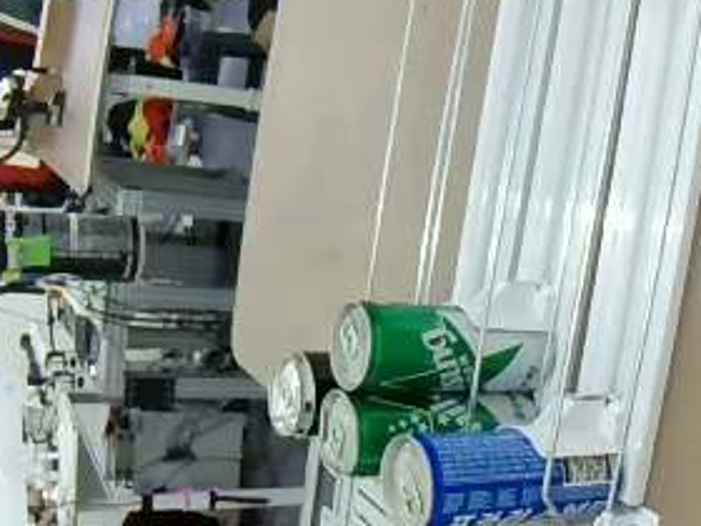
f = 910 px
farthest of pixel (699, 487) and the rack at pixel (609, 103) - The rack at pixel (609, 103).
